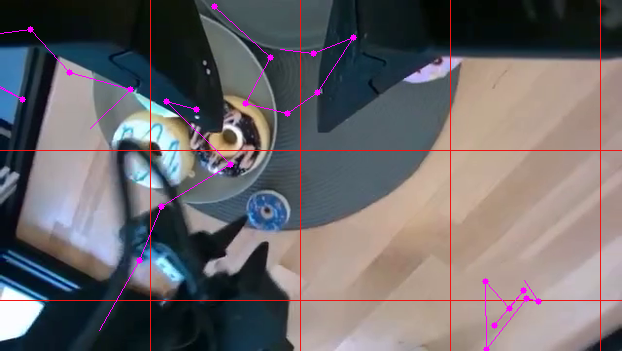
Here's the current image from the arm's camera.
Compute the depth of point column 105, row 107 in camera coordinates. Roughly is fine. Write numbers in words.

Thirteen inches.

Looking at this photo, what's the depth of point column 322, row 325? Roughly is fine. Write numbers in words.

Seventeen inches.

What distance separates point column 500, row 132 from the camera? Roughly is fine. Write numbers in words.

Twelve inches.

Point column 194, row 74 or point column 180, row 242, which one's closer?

Point column 194, row 74.

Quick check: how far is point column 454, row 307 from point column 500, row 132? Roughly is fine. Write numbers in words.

Nine inches.

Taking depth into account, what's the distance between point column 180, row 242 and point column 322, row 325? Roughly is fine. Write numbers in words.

Eleven inches.

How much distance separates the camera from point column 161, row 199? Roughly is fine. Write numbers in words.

Fifteen inches.

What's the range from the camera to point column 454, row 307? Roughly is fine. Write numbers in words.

Sixteen inches.

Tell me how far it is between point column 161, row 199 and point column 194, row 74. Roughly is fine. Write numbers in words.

Fourteen inches.

